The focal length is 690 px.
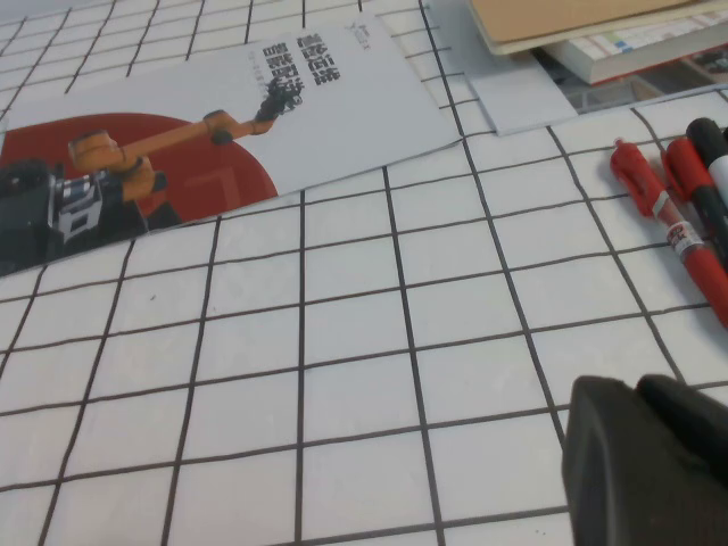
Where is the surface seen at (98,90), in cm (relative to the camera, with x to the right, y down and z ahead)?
(-21.6, -15.4, 56.4)

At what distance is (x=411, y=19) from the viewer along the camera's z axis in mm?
556

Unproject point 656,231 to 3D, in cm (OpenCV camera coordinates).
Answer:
(13.8, -2.3, 33.0)

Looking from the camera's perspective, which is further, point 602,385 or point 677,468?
point 602,385

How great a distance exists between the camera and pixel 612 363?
0.280 m

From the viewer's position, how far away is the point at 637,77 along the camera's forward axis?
425 mm

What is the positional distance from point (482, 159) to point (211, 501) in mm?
238

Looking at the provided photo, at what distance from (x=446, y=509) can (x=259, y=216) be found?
21.1cm

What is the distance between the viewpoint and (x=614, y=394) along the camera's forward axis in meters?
0.106

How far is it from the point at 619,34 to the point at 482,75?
3.40 inches

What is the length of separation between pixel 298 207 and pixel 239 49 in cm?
23.8

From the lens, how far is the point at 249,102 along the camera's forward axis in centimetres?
50.0

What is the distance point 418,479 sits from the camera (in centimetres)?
25.8

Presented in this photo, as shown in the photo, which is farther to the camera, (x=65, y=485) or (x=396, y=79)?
(x=396, y=79)

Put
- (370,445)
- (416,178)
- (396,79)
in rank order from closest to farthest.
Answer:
(370,445)
(416,178)
(396,79)

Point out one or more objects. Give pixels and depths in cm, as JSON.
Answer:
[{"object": "red pens", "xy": [670, 215], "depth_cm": 32.5}]

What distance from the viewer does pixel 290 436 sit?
0.928 feet

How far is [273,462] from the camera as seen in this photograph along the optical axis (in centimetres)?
27.5
